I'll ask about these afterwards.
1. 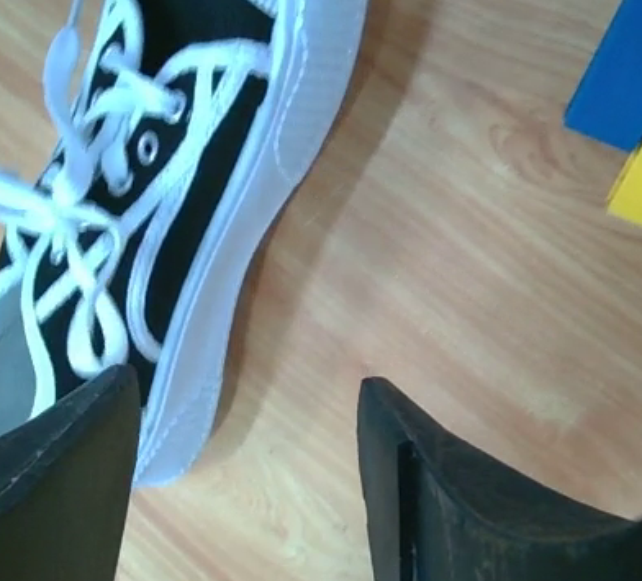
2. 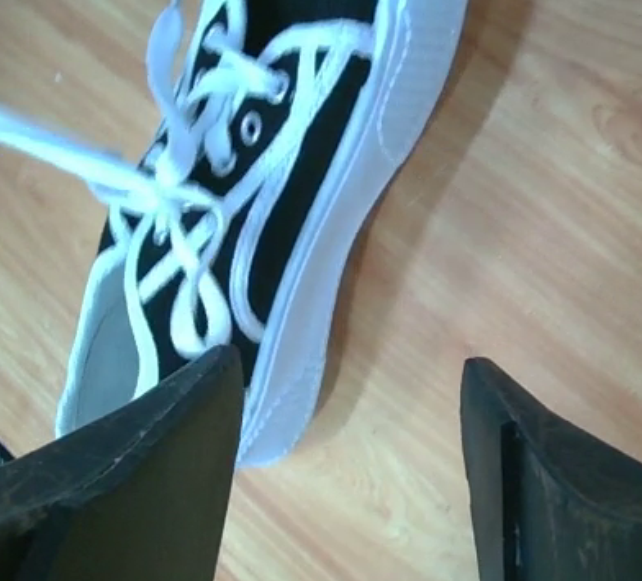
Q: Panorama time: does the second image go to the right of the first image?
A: no
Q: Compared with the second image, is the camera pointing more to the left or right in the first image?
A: right
